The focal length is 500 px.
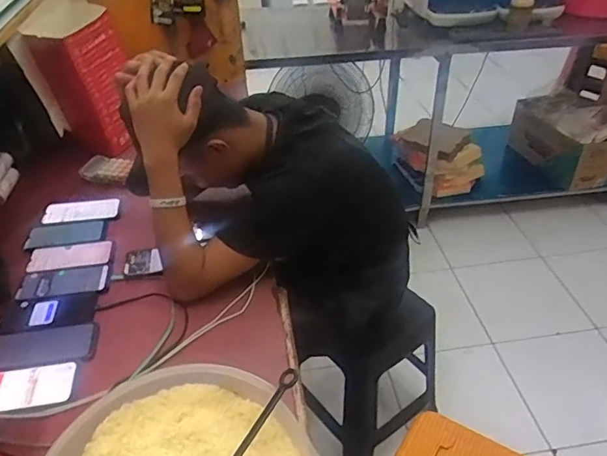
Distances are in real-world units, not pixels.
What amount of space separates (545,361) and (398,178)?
1.03m

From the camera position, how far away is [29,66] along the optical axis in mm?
1203

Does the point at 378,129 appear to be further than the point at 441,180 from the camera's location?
Yes

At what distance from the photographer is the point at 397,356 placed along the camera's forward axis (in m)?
1.31

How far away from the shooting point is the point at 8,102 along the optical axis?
1.22 meters

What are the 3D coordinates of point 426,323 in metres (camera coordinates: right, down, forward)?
(0.328, 0.254, 1.328)

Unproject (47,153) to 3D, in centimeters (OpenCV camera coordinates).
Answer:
(-66.3, -19.3, 129.6)

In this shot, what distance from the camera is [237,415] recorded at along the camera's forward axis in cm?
52.1

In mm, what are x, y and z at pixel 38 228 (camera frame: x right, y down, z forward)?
(-572, 2, 1077)

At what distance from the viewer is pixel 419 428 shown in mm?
999

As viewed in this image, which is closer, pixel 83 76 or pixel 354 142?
pixel 354 142

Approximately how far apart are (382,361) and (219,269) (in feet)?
2.00

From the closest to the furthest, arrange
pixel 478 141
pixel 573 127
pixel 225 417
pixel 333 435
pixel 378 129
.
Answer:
pixel 225 417
pixel 333 435
pixel 573 127
pixel 478 141
pixel 378 129

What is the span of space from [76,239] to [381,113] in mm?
2002

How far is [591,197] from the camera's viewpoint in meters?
2.33

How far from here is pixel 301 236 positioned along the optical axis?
1.03 metres

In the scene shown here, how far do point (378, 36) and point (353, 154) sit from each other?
1377 millimetres

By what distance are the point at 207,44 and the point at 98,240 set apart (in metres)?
0.83

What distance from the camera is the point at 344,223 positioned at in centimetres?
103.1

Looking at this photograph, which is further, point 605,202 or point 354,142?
point 605,202

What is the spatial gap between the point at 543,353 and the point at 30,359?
1675 mm

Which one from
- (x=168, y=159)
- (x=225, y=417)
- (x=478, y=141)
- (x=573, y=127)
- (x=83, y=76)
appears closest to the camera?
(x=225, y=417)

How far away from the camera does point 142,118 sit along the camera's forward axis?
785mm
